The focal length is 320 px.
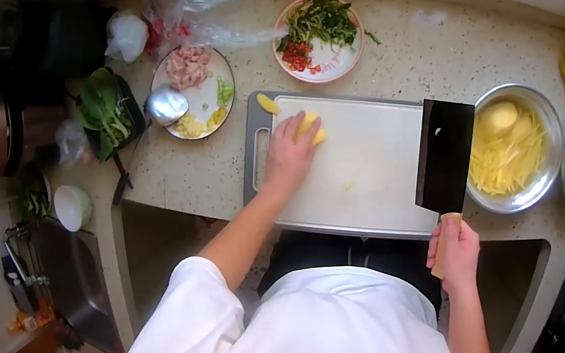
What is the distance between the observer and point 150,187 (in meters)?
0.754

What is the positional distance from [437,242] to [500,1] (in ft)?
1.671

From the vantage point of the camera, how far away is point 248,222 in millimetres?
526

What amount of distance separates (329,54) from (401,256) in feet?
1.505

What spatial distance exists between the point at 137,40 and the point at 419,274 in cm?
78.7

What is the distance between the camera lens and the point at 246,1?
24.21 inches

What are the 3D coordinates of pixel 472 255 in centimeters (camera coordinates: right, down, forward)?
(28.7, 13.3, 41.7)

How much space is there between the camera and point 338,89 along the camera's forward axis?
61.7 centimetres

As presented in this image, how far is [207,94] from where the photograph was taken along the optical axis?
666 millimetres

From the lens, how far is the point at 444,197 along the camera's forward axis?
1.492ft

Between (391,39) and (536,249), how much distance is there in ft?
2.644

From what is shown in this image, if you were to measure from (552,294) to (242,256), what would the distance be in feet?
2.791

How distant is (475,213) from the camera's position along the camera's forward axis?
0.617 m

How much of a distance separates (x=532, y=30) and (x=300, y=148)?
59.3 cm

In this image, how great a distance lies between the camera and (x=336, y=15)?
1.847 ft

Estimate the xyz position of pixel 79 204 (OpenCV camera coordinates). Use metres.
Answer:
(-0.565, 0.097, 0.755)

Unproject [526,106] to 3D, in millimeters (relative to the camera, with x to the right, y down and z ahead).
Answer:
(499, -127, 499)

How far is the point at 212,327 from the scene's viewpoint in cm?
32.0
